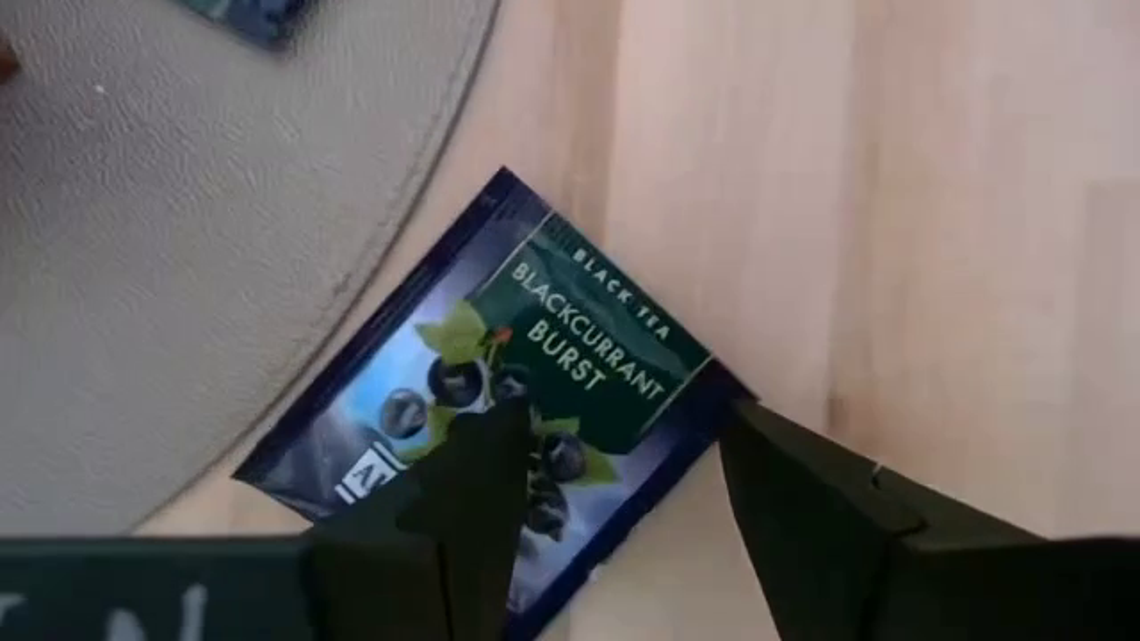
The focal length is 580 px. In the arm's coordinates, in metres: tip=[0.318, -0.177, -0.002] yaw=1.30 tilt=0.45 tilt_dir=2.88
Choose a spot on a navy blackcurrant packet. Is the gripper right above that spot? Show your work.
Navy blackcurrant packet: pixel (567, 365)
Going straight down, the gripper lands at: (627, 425)
Error right in the picture ≈ -0.011 m
Error up in the picture ≈ 0.011 m
Picture right, in the arm's axes = (cos(yaw), sin(yaw)) = (cos(1.30), sin(1.30)) = (0.267, 0.964)
Picture up, in the arm's axes = (-sin(yaw), cos(yaw)) = (-0.964, 0.267)
Move = error right × picture right + error up × picture up = -0.011 × (0.267, 0.964) + 0.011 × (-0.964, 0.267) = (-0.014, -0.008) m
New position = tip + move = (0.318, -0.177) + (-0.014, -0.008) = (0.304, -0.185) m
Distance to move = √((-0.014)² + (-0.008)²) = 0.016 m
Lined up (within 0.02 m)? 0.016 < 0.02, so yes
